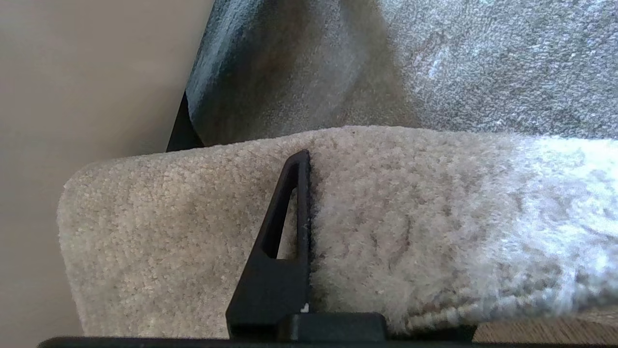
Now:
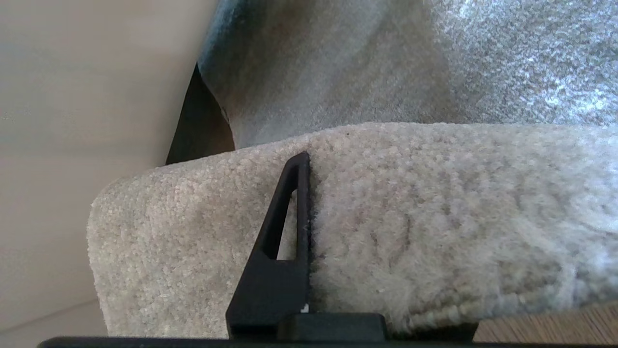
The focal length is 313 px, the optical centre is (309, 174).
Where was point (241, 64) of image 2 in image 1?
[228, 114]
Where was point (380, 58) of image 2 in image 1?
[357, 114]
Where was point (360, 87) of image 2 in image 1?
hidden
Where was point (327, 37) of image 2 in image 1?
[307, 92]
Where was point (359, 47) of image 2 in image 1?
[337, 103]
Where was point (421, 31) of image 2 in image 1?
[394, 90]
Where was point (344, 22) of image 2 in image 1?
[322, 79]
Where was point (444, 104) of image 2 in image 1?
hidden
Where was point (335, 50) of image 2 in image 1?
[314, 105]
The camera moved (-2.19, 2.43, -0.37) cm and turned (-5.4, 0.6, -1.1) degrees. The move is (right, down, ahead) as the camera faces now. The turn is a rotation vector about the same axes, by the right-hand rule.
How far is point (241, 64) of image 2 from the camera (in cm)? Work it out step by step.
In image 1: (228, 114)
Lens distortion: small
Without the rotation = (228, 114) rotated by (5.4, -0.6, 1.1) degrees = (224, 81)
Disparity in x = 224 − 241 = -17 px
Pixels from centre = 224 − 309 = -85 px
Depth = (focal length × move right − pixels from centre × move ahead) / disparity = (313 × (-2.19) − (-85) × (-0.37)) / (-17) = (-685.47 − 31.45) / (-17) = -716.92 / (-17) = 42.2 cm
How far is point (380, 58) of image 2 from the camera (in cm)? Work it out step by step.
In image 1: (357, 114)
Lens distortion: small
Without the rotation = (357, 114) rotated by (5.4, -0.6, 1.1) degrees = (356, 84)
Disparity in y = 84 − 58 = 26 px
Pixels from centre = 84 − 174 = -90 px
Depth = (focal length × move down − pixels from centre × move ahead) / disparity = (313 × 2.43 − (-90) × (-0.37)) / 26 = (760.59 − 33.3) / 26 = 727.29 / 26 = 28.0 cm
